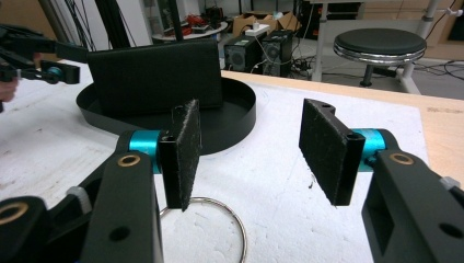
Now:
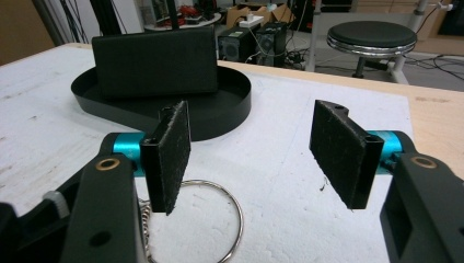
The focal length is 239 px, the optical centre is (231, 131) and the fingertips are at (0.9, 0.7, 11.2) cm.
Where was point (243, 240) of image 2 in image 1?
out of view
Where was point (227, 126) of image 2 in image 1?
[231, 139]
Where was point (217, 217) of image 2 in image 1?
[219, 238]
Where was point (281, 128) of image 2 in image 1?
[287, 142]
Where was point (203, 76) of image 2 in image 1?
[207, 88]
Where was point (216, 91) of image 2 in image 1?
[221, 104]
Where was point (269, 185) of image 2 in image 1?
[274, 204]
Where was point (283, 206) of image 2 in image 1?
[289, 227]
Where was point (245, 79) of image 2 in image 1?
[250, 90]
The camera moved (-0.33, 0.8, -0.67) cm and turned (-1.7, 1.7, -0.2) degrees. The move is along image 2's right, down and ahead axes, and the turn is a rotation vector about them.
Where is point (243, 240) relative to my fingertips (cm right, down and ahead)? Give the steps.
In image 1: out of view, so can't triangulate
Depth by eye ~ 18.6 cm
Right of the camera = (x - centre x) * depth / focal length = (243 - 231) * 18.6 / 239 = 0.9 cm
Down from the camera = (y - centre y) * depth / focal length = (240 - 131) * 18.6 / 239 = 8.5 cm
From the fingertips = (right, down, depth) - fingertips = (0.9, 8.5, 18.6) - (0.9, 0.7, 11.2) = (0.0, 7.8, 7.4) cm
If I closed now, would that point be between the fingertips? no
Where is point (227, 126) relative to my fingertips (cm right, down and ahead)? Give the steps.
In image 1: (231, 139)
Lens distortion: small
Without the rotation = (231, 139) rotated by (1.7, -1.7, 0.2) degrees = (224, 132)
Shift in y = 132 - 126 = 6 px, too small to triangulate
Depth by eye ~ 28.8 cm
Right of the camera ~ -0.6 cm
Down from the camera ~ -0.5 cm
From the fingertips = (right, down, depth) - fingertips = (-0.6, -0.5, 28.8) - (0.9, 0.7, 11.2) = (-1.5, -1.2, 17.6) cm
If I closed now, would that point be between the fingertips? no
